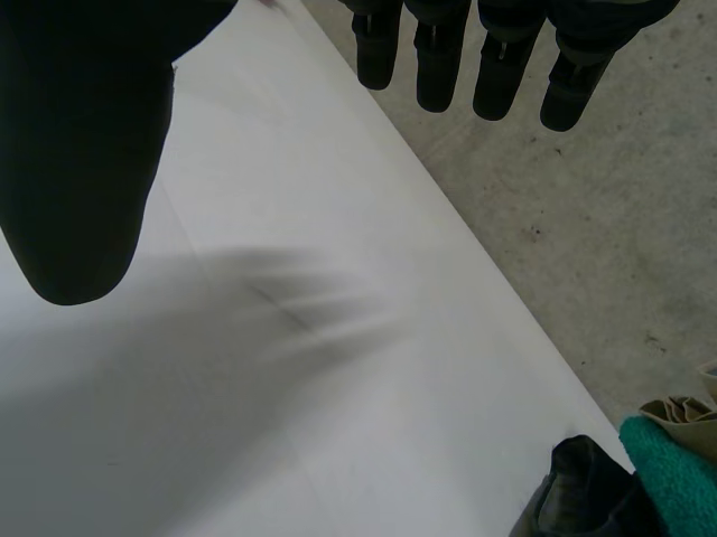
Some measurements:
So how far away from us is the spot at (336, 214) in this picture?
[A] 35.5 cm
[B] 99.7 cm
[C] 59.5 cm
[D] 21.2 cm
A
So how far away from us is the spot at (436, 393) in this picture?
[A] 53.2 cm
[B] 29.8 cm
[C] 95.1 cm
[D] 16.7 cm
B
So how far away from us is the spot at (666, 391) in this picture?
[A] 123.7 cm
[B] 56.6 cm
B
